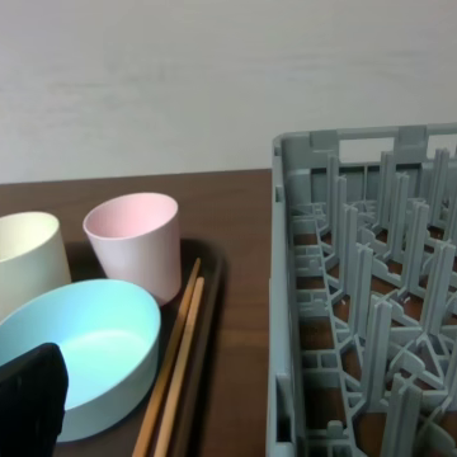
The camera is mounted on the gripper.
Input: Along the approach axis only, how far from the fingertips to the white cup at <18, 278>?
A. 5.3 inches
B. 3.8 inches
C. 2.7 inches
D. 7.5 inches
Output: D. 7.5 inches
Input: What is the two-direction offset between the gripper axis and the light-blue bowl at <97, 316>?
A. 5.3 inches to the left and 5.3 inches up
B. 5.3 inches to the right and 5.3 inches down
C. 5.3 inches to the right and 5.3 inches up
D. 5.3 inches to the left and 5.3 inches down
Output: D. 5.3 inches to the left and 5.3 inches down
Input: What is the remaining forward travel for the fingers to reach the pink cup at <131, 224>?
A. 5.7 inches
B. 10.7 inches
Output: B. 10.7 inches
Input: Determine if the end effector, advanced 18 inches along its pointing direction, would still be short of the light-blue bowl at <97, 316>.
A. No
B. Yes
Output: A. No
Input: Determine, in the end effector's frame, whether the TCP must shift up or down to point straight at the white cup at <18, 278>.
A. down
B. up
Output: A. down
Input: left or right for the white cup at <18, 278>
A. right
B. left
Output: B. left
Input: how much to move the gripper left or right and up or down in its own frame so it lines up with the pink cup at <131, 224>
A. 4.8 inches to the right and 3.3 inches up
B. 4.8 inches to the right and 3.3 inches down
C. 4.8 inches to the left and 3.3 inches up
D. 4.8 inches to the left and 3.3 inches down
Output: D. 4.8 inches to the left and 3.3 inches down
